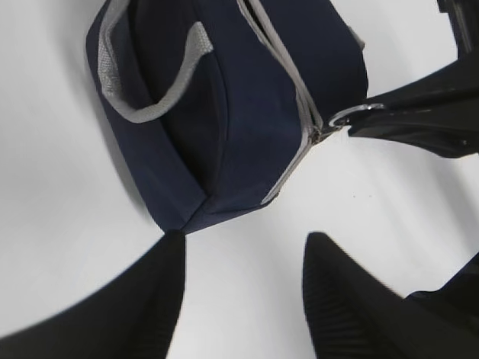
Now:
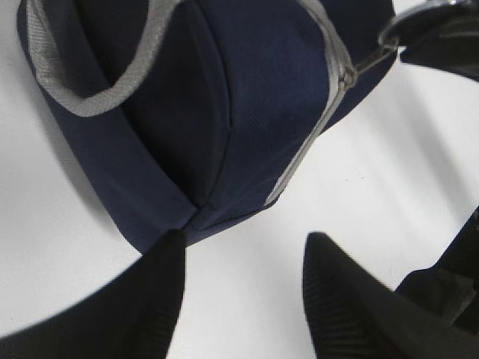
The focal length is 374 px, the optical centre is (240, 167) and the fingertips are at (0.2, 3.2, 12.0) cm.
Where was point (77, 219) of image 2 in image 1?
[119, 204]
